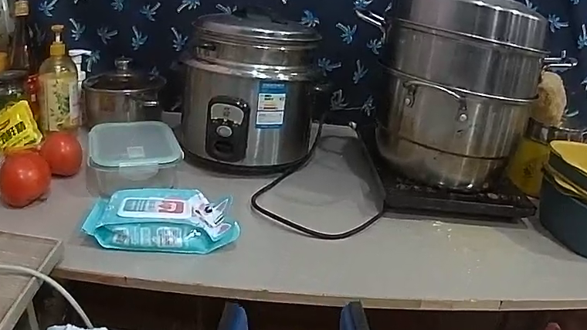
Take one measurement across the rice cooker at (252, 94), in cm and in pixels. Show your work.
True size ≈ 23.3 cm
Edge pixels: (183, 91), (316, 97)
Size in the image = √((316 - 183)² + (97 - 91)²) = 133 px
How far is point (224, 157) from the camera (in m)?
0.79
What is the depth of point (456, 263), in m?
0.65
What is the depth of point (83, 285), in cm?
56.2
